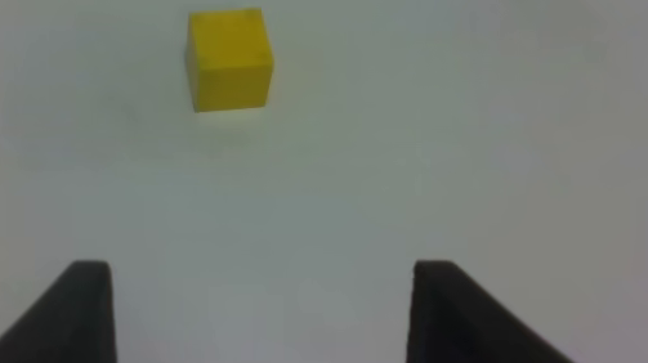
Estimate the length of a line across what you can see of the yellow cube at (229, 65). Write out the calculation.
True size ≈ 5.2 cm
Edges: (226, 11), (233, 110)
Size in the image = √((233 − 226)² + (110 − 11)²) = 99 px
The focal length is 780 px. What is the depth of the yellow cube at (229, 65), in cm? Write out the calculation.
Distance = focal length × true size ÷ size in the image = 780 × 5.2 ÷ 99 = 41.0 cm
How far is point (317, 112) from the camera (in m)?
0.41
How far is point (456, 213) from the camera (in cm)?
38.3
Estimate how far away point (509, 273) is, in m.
0.37
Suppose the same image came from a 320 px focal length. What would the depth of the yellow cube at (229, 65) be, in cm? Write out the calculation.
Distance = focal length × true size ÷ size in the image = 320 × 5.2 ÷ 99 = 16.8 cm
